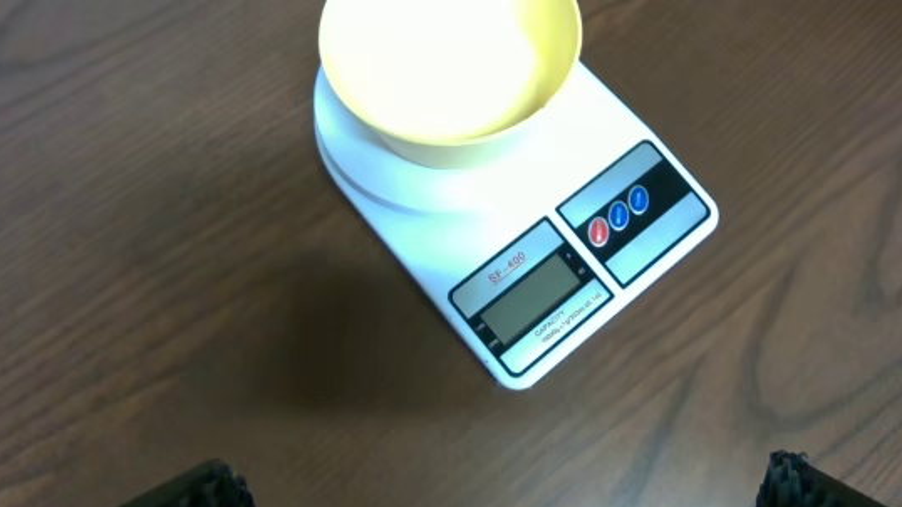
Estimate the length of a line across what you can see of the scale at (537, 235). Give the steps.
True size ≈ 15.0 cm
Edge pixels: (396, 254), (598, 80)
Size in the image = √((598 - 396)² + (254 - 80)²) = 267 px
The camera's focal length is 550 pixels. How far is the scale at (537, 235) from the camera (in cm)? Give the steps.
Depth = focal length · true size / size in the image = 550 · 15.0 / 267 = 30.9 cm
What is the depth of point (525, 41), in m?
0.275
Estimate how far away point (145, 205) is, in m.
0.313
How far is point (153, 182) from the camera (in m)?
0.317
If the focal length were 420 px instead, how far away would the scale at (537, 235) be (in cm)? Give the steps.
Depth = focal length · true size / size in the image = 420 · 15.0 / 267 = 23.6 cm
